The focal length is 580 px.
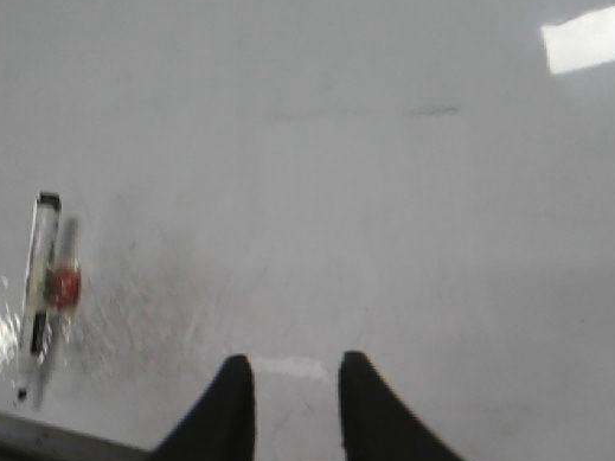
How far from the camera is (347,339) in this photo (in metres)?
0.295

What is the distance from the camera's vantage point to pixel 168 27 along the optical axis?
1.300 feet

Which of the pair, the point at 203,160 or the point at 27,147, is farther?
the point at 27,147

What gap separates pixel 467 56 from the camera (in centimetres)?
28.3

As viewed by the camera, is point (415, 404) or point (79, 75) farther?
point (79, 75)

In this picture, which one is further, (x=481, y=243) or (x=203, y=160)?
(x=203, y=160)

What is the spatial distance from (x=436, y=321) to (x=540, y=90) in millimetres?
114

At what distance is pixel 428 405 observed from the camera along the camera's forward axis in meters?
0.271

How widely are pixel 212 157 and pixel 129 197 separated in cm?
7.5

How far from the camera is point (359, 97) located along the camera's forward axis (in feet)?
1.014

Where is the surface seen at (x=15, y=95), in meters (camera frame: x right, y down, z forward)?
(-0.245, -0.114, 0.488)

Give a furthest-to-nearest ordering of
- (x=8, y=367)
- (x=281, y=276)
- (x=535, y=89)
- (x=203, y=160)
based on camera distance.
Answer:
1. (x=8, y=367)
2. (x=203, y=160)
3. (x=281, y=276)
4. (x=535, y=89)

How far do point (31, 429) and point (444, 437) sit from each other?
279 mm

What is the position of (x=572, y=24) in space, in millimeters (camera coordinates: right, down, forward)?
(116, -91, 261)

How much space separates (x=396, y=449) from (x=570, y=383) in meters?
0.187

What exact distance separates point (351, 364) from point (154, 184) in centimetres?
29.1

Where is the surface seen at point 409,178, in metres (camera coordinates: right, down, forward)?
(0.050, -0.026, 0.289)

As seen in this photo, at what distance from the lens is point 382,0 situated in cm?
31.1

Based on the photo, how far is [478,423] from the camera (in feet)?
0.847

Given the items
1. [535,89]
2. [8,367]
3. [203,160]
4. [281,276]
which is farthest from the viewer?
[8,367]

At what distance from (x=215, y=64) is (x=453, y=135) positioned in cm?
16.6

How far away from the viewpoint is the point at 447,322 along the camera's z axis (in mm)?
271

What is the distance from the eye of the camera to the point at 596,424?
236 millimetres
